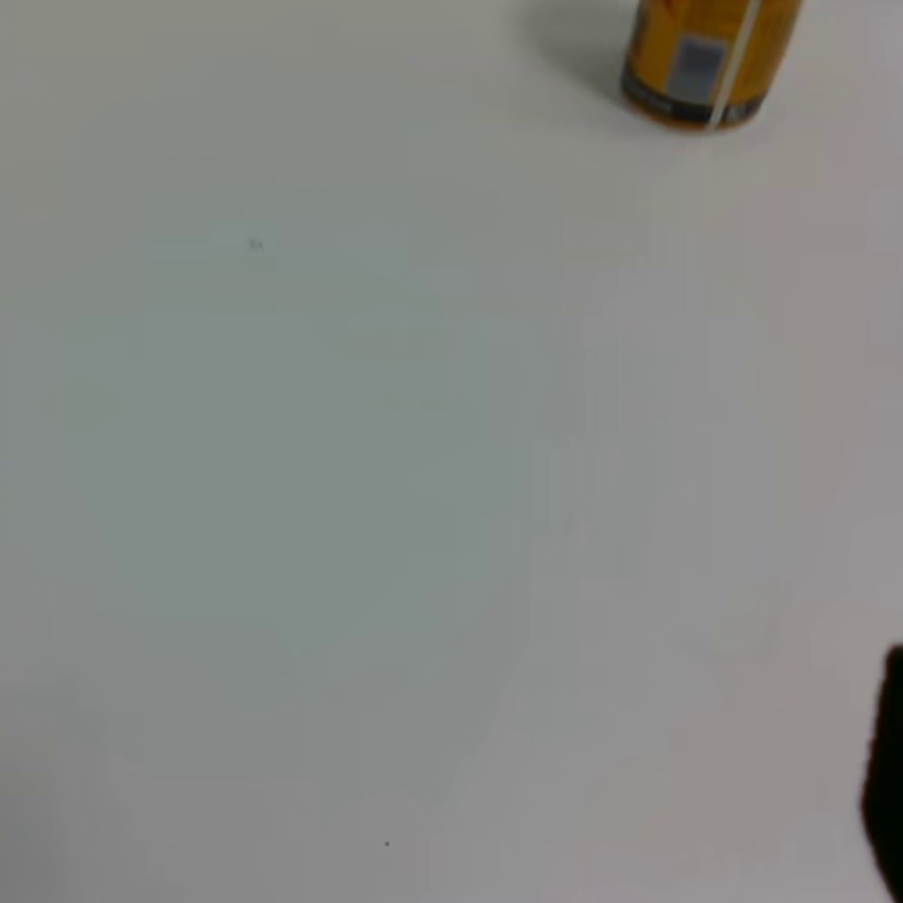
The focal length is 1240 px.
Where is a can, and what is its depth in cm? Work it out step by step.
Position in the image: (717, 23)
Edges: (640, 1), (789, 36)
Apparent size = sqrt((789 - 640)^2 + (36 - 1)^2) = 153 px
Real size: about 6.2 cm
Distance = focal length * real size / apparent size = 1240 * 6.2 / 153 = 50.2 cm
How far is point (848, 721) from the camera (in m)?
0.371
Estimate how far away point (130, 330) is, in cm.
46.9
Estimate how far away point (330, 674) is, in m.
0.377
